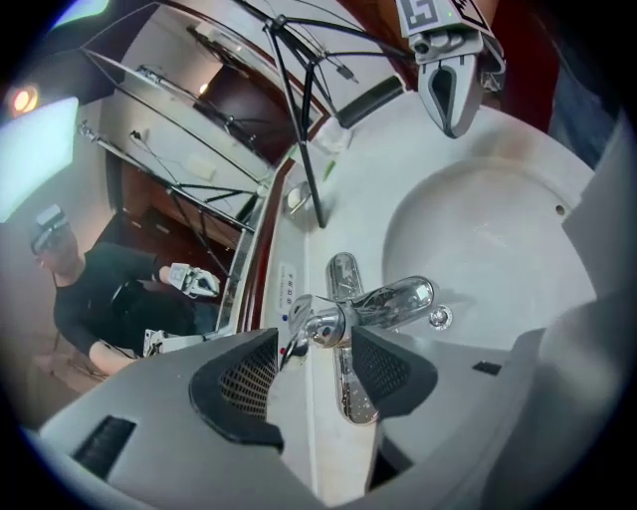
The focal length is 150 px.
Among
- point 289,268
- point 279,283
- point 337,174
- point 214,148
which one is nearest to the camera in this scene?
point 279,283

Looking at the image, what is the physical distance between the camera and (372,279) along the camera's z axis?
0.225 metres

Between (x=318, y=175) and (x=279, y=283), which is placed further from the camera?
(x=318, y=175)

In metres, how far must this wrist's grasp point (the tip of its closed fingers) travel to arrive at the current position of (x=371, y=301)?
0.052

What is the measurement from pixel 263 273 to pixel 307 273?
111mm

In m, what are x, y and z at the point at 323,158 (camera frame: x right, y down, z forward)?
(0.031, -0.327, 0.465)

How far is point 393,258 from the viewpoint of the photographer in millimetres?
254

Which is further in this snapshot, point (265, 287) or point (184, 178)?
point (184, 178)

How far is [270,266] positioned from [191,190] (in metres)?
0.535

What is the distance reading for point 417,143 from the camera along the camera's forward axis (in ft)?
0.886

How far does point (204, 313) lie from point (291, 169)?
78.8 cm

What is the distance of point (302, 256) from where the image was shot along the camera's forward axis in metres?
0.347

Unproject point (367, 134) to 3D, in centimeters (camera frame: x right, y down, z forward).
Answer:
(18.7, -42.4, 43.5)

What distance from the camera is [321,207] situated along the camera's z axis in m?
0.414

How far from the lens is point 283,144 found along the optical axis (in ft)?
1.996

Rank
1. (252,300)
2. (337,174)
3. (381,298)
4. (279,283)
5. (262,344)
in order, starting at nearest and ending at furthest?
1. (262,344)
2. (381,298)
3. (252,300)
4. (279,283)
5. (337,174)

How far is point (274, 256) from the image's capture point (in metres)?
0.280

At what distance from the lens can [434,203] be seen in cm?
24.1

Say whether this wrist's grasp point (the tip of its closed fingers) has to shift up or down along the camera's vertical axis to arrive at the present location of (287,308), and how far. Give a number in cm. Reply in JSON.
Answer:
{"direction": "down", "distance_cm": 4.2}

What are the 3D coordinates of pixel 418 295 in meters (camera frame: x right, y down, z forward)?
(0.076, 0.031, 0.095)

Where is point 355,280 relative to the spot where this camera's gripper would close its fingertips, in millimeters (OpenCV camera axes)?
(60, -9, 132)

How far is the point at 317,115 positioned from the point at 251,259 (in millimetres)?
634

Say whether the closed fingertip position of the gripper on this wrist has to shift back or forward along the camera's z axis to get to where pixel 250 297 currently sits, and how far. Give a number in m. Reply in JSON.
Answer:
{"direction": "forward", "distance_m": 0.097}

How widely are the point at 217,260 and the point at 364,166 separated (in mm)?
752

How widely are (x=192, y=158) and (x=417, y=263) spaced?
3.290ft

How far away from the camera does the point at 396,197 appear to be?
25.8cm

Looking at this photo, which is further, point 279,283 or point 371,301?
point 279,283
